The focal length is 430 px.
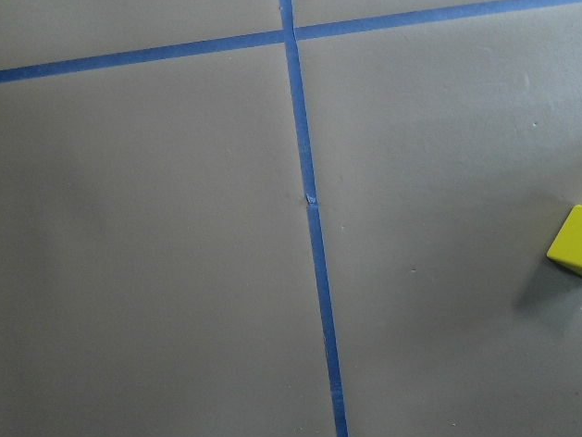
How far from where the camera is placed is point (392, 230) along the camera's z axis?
1.162ft

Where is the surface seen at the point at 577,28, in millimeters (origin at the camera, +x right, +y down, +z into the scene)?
(230, -152, 343)

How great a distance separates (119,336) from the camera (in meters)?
0.360

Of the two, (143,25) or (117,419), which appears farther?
(117,419)

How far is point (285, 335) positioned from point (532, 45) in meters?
0.309

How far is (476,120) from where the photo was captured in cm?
34.8

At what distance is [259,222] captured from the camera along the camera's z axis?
13.91 inches

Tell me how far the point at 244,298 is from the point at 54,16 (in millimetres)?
272

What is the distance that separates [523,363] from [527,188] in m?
0.148

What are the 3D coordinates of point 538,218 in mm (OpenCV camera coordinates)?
(204, 0, 354)

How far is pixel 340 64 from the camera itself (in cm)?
34.5

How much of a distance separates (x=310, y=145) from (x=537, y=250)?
207 millimetres

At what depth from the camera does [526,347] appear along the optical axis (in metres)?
0.362

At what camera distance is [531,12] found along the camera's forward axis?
1.122 feet

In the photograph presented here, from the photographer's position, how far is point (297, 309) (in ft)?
1.177

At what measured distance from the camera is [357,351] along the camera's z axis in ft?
1.187

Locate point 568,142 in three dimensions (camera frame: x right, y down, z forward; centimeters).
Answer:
(22.6, -6.2, 34.9)

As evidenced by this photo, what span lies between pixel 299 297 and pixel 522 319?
0.618 feet

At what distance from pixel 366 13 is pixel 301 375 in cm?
30.0
